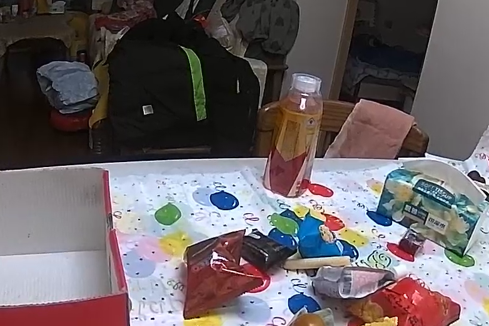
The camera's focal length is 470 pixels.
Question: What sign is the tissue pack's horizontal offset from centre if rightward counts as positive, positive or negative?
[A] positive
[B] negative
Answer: A

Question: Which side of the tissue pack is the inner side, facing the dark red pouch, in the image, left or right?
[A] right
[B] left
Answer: B

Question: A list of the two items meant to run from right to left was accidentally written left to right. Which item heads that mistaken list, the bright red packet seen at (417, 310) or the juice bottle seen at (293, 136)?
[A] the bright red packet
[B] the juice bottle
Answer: B

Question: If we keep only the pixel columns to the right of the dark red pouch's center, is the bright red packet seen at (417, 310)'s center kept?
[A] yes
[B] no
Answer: A

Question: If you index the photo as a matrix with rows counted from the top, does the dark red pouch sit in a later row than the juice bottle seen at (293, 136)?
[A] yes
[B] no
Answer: A

